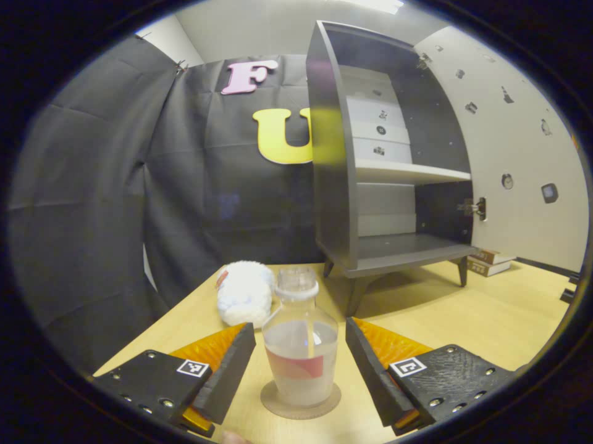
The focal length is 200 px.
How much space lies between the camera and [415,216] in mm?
613

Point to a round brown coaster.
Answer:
[301, 411]

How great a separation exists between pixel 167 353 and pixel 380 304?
0.48m

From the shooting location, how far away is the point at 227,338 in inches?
4.43

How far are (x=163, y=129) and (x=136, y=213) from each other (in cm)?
47.9

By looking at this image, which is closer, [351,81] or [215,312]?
[215,312]

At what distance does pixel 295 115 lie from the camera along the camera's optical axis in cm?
75.8

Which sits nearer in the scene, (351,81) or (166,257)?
(351,81)

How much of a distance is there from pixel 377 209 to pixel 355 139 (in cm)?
28.9

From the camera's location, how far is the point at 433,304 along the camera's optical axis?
34.7cm

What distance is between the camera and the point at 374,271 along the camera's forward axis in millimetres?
337

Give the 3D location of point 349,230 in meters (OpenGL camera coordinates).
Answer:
(0.090, -0.017, -0.328)

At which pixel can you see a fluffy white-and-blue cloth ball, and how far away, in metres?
(244,292), 0.345 metres

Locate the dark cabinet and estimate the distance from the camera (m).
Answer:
(362,160), 0.331 m

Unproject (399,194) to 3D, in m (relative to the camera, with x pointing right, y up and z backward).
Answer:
(0.349, 0.108, -0.601)

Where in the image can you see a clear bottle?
(301,345)

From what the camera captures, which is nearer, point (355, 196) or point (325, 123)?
point (355, 196)

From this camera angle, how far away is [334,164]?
386 millimetres

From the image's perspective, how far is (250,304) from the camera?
335mm

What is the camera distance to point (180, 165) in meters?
0.72

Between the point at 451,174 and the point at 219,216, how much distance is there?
80.5 centimetres
